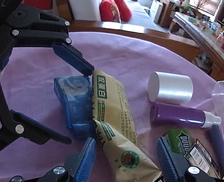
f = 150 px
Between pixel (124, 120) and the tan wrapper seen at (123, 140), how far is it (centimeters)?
The actual distance between the tan wrapper seen at (123, 140) and pixel (124, 120) is close to 3 centimetres.
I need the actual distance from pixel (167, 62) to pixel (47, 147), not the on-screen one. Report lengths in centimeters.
The segment joining pixel (167, 62) and pixel (47, 147) has a length of 24 centimetres.
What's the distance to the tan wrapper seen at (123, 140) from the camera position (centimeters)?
In this image, the depth of the tan wrapper seen at (123, 140) is roughly 11 centimetres.
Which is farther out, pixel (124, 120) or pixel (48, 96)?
As for pixel (124, 120) and pixel (48, 96), the farther away is pixel (48, 96).
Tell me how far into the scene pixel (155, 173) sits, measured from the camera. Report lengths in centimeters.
Pixel (155, 173) lies at roughly 9 centimetres from the camera.
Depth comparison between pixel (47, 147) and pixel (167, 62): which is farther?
From the camera's viewpoint, the farther of pixel (47, 147) and pixel (167, 62) is pixel (167, 62).
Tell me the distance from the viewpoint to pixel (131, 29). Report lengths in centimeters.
The estimated depth of pixel (131, 29) from the camera is 77 centimetres.
